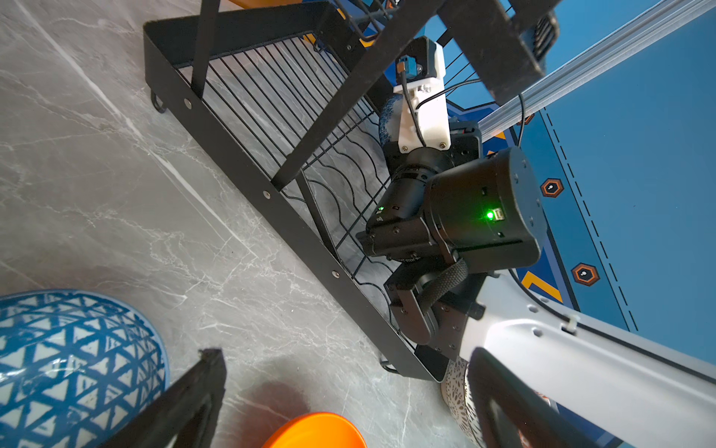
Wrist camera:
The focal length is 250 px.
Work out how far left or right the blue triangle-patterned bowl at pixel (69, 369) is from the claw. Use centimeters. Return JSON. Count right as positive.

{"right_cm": -18.2}

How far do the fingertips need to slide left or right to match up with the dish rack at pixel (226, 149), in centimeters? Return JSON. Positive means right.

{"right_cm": -11.1}

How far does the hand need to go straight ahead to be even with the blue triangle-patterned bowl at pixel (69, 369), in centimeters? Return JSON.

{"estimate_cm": 4.6}

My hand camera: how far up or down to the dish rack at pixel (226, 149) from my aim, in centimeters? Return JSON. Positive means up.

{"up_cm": 3.8}

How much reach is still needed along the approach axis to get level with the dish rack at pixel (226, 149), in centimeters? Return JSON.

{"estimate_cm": 17.8}

